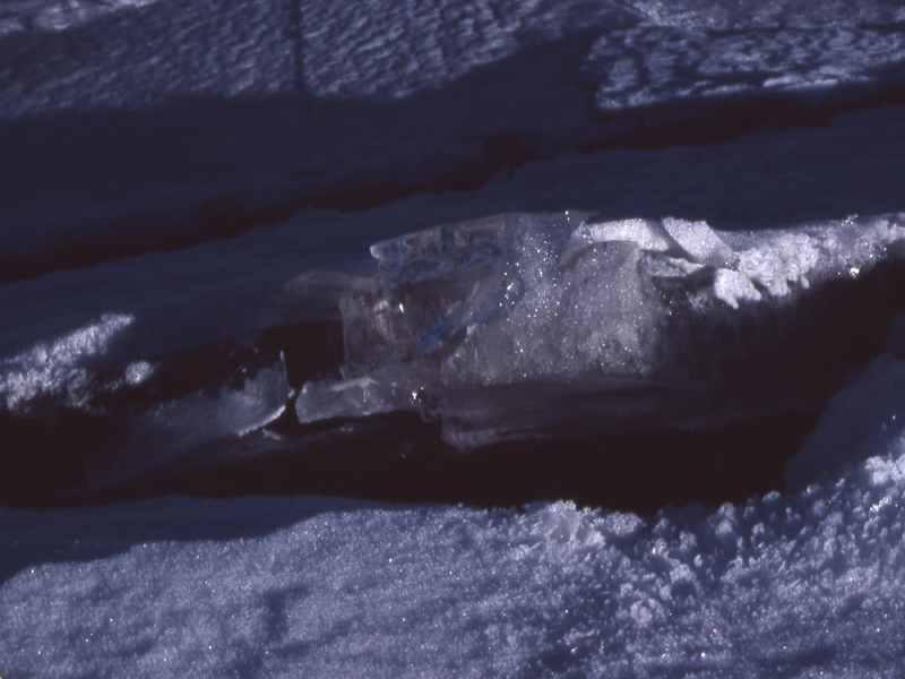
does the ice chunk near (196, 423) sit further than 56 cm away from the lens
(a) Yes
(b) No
(a)
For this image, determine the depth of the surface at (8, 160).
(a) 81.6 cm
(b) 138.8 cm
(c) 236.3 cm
(b)
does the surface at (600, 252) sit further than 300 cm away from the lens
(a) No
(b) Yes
(a)
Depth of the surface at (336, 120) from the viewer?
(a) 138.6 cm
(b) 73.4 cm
(a)
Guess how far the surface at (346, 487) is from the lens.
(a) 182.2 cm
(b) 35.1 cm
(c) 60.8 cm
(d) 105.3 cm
(d)
